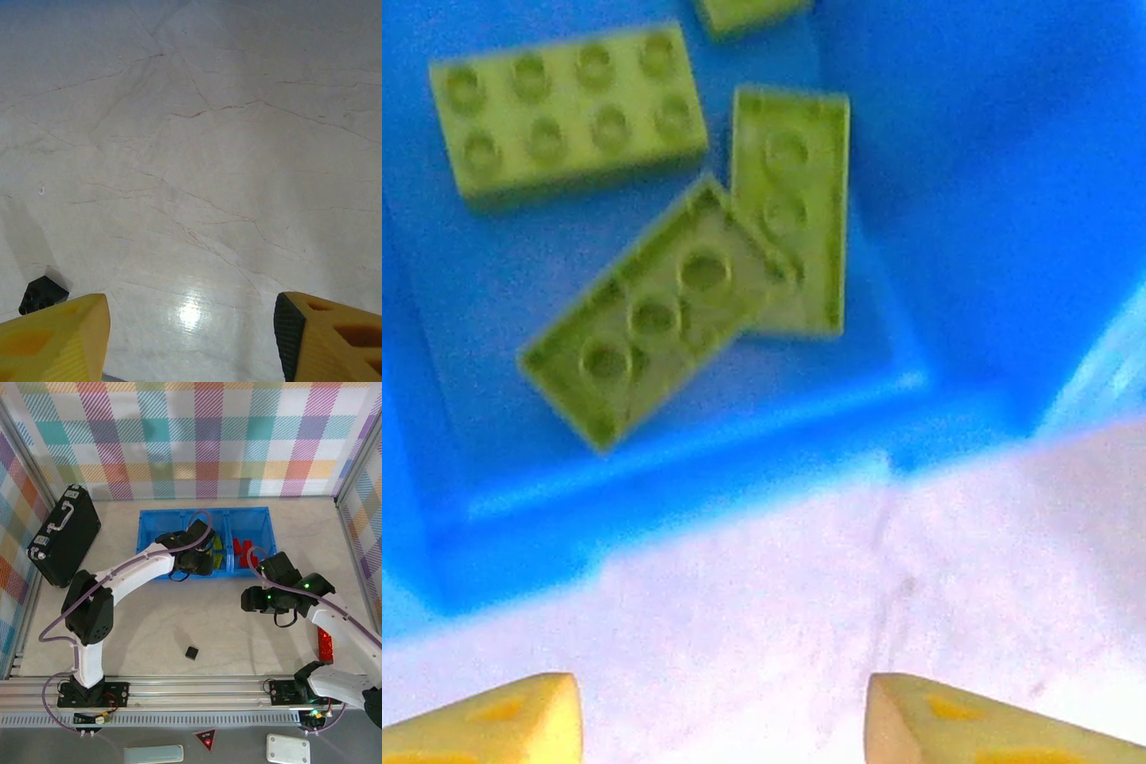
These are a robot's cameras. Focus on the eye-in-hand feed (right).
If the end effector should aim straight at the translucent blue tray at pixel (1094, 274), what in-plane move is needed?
Right 6.5 cm, then up 4.4 cm
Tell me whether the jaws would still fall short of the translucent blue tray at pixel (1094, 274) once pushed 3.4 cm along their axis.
Yes
